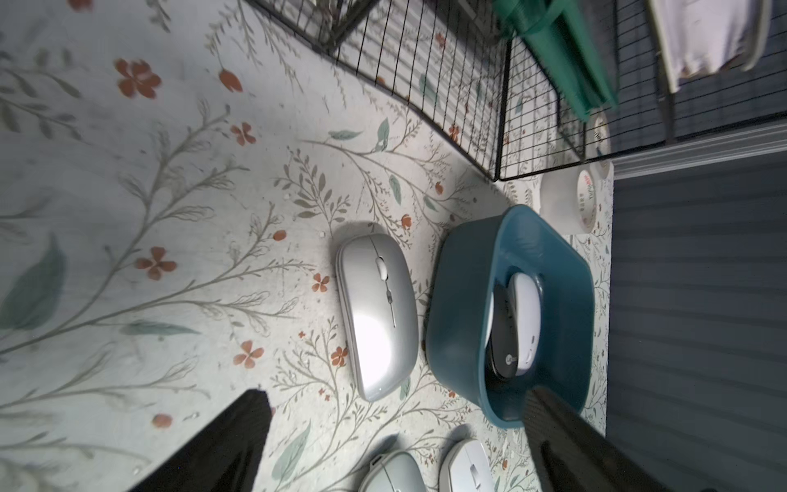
Measured at the fingertips, my distance to the grey mouse at (373, 274) is 94mm.
Measured at the fingertips, my distance to the dark teal storage box at (509, 243) is 249mm.
Measured at the fingertips, my distance to the white end mouse at (465, 472) is 212mm.
